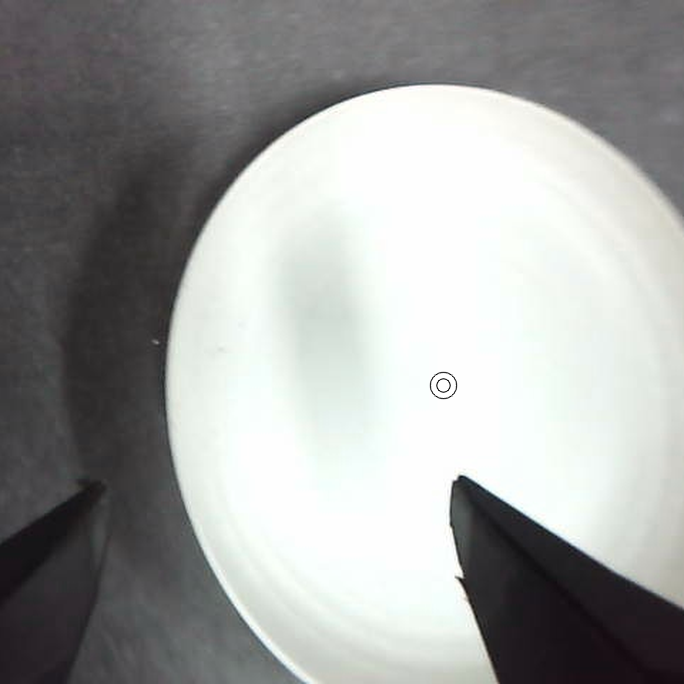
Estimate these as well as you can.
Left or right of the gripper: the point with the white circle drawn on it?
Right
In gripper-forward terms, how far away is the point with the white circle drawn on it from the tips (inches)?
4.1 inches
